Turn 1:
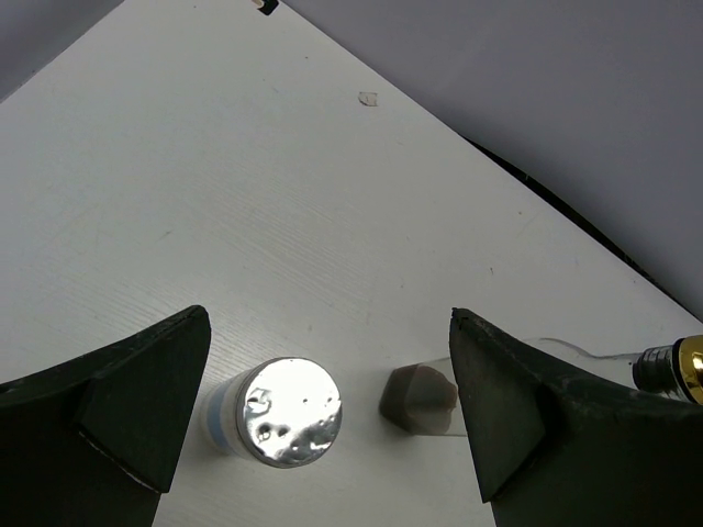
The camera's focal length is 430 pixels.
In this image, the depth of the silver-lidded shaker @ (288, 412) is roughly 23 centimeters.
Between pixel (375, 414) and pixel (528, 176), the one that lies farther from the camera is pixel (528, 176).
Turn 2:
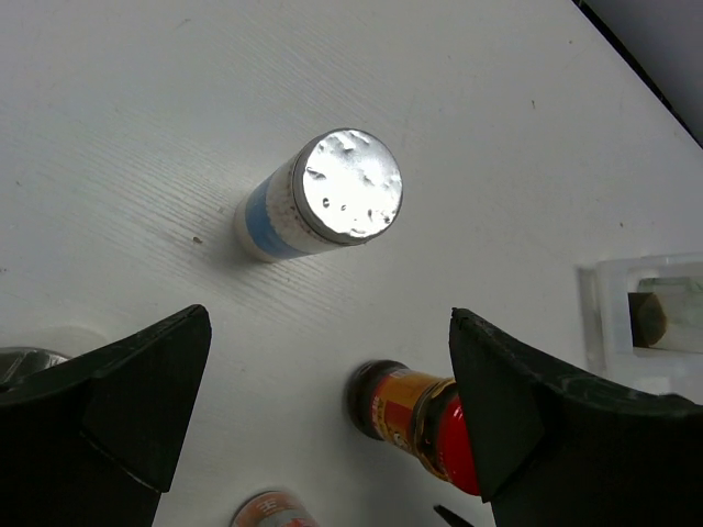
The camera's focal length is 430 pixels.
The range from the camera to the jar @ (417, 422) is 28 centimeters.
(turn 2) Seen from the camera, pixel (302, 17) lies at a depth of 37 centimeters.
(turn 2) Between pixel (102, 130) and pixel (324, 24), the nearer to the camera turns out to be pixel (102, 130).
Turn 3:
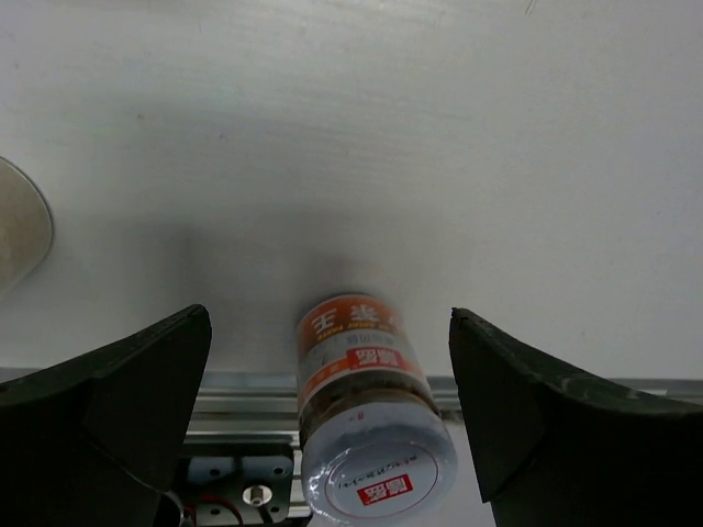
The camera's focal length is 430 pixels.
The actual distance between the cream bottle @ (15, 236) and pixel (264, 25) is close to 13 centimeters.
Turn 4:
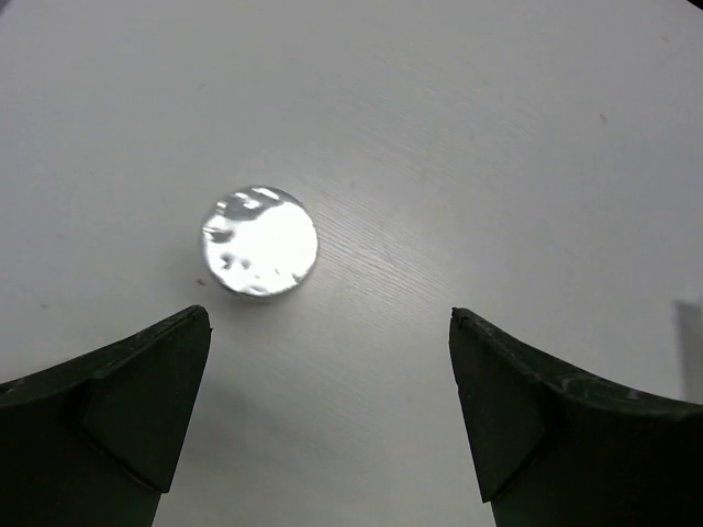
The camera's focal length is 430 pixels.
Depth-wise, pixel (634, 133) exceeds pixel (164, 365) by 31 centimeters.
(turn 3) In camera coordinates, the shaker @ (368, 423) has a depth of 16 centimeters.
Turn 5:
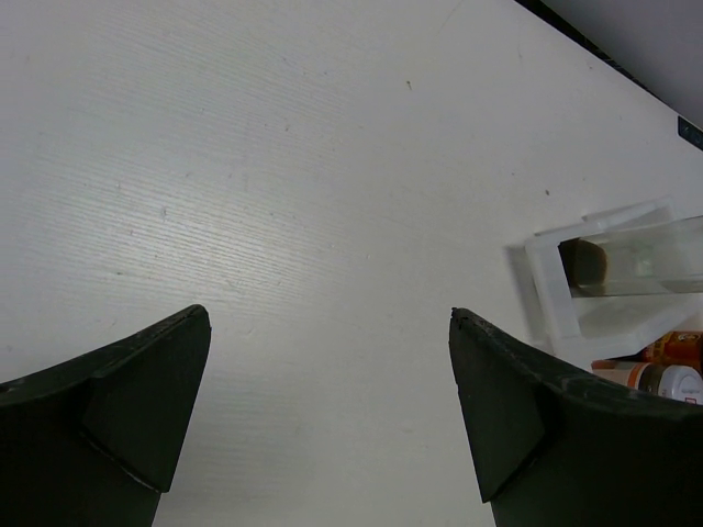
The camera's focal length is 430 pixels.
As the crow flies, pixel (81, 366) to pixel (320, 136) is 31 centimeters.
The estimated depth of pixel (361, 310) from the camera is 37 centimeters.
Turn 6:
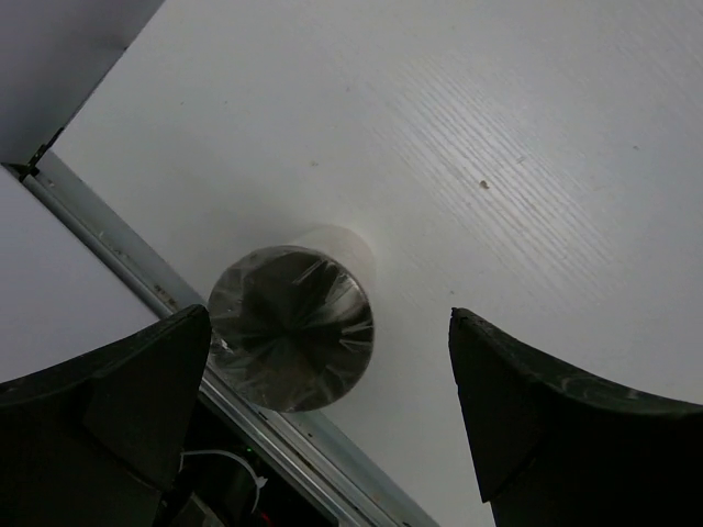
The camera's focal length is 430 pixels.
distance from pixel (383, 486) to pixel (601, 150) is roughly 30 centimeters
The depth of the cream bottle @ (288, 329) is 17 centimeters.
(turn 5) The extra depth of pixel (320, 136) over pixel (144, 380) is 26 centimeters.
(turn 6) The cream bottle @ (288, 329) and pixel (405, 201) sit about 17 centimeters from each other.
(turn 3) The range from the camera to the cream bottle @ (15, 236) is 17 centimeters.
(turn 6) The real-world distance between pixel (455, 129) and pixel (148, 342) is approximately 25 centimeters.
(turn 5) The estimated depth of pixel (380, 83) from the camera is 40 centimeters.
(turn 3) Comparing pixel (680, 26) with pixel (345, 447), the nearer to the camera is pixel (345, 447).
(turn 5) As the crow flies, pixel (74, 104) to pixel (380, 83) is 25 centimeters.
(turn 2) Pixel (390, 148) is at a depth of 40 centimeters.
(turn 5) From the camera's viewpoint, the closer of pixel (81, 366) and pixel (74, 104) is pixel (81, 366).
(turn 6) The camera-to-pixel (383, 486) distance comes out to 35 centimeters.
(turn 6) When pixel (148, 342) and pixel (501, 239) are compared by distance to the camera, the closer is pixel (148, 342).
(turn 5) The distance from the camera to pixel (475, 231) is 43 centimeters.
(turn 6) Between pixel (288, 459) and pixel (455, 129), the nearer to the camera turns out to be pixel (455, 129).
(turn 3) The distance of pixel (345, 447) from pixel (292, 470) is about 15 centimeters.
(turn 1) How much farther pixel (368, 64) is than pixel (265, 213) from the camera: 14 centimeters.
